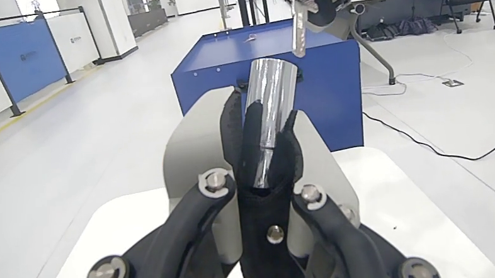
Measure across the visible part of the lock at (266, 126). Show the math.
Actual size: about 5.3 cm
Opposite edges: (259, 186), (275, 59)
Size in the image = sqrt((275 - 259)^2 + (186 - 59)^2) = 128 px
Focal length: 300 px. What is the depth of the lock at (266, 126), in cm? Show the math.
Distance from the camera = focal length * actual size / size in the image = 300 * 5.3 / 128 = 12.4 cm
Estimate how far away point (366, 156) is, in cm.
60.4
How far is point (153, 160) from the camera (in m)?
2.041
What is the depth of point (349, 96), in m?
0.670
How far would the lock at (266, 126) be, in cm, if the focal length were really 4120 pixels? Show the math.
Distance from the camera = focal length * actual size / size in the image = 4120 * 5.3 / 128 = 170.6 cm
